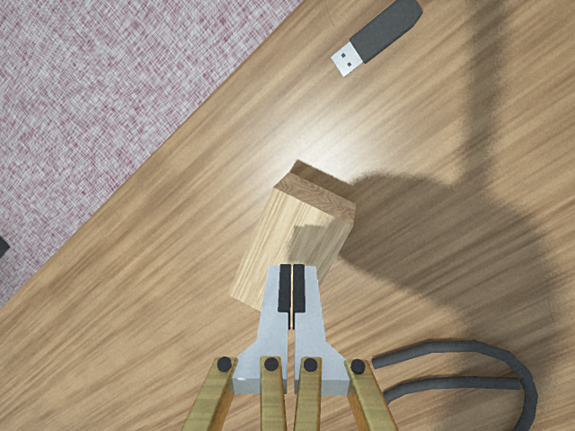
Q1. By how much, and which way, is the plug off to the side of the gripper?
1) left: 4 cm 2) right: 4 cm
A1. 2) right: 4 cm

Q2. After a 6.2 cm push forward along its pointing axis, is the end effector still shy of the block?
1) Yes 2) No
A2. 2) No

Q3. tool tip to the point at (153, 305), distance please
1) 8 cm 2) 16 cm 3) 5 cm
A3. 2) 16 cm

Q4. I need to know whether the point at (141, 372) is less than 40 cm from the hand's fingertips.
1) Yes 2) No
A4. 1) Yes

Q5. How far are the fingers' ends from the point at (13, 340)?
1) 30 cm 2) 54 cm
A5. 1) 30 cm

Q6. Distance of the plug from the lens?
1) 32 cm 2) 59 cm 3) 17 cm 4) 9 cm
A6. 3) 17 cm

